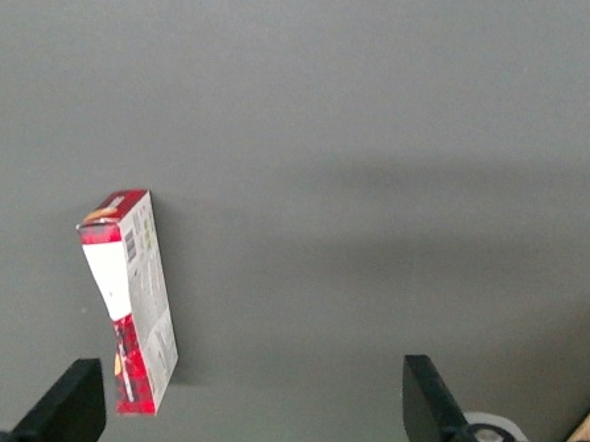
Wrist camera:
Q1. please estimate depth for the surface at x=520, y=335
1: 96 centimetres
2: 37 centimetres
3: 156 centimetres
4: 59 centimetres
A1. 4

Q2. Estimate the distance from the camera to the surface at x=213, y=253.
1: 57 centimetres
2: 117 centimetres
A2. 1

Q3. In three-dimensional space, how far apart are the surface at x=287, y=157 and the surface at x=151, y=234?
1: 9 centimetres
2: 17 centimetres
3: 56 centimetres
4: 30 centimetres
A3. 2

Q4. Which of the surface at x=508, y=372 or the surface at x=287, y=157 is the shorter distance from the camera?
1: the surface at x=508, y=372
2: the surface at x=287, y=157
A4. 2

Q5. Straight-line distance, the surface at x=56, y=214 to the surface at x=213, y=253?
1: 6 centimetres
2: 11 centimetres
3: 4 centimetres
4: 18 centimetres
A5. 4

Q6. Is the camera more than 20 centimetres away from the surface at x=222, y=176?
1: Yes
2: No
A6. 1

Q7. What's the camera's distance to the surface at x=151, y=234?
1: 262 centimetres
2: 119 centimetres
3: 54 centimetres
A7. 3

